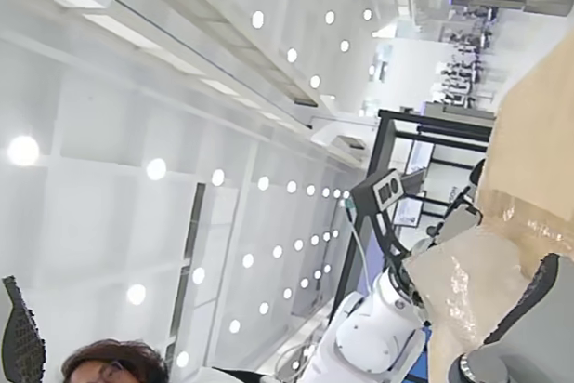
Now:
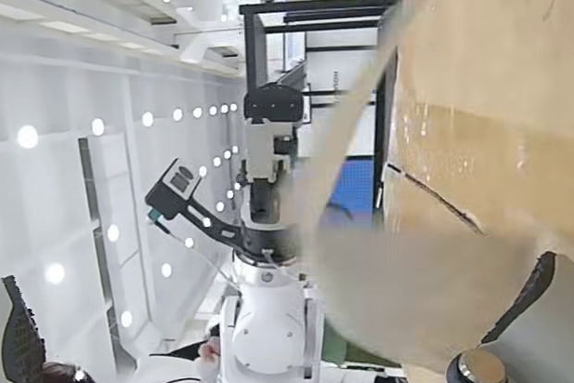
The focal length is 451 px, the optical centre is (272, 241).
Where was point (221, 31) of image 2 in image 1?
[355, 123]
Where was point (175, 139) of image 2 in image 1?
[282, 208]
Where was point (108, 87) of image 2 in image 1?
[238, 146]
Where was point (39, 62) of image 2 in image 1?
[187, 108]
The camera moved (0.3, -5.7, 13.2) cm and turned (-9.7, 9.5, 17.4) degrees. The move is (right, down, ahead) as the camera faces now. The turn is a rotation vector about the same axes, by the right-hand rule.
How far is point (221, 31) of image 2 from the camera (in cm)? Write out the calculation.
Match in image 1: (355, 123)
Lens distortion: small
Without the rotation = (355, 123) rotated by (9.7, -9.5, -17.4) degrees = (230, 30)
Parallax in x = 230 - 221 = 9 px, too small to triangulate
Estimated depth ~ 565.9 cm
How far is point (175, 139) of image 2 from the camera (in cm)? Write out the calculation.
Match in image 1: (282, 208)
Lens distortion: small
Without the rotation = (282, 208) rotated by (9.7, -9.5, -17.4) degrees = (184, 140)
Parallax in x = 184 - 175 = 9 px, too small to triangulate
Estimated depth ~ 610.1 cm
